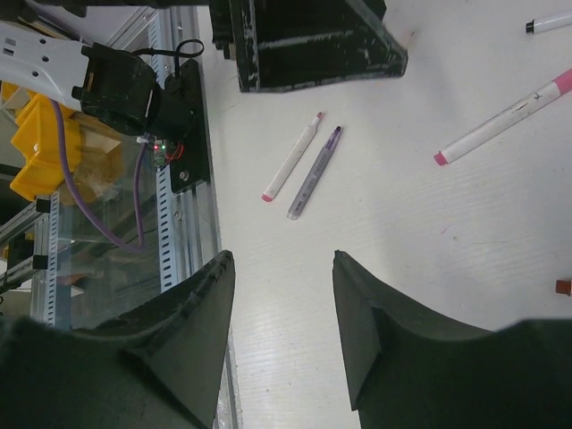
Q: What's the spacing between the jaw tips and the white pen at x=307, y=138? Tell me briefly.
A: roughly 24 cm
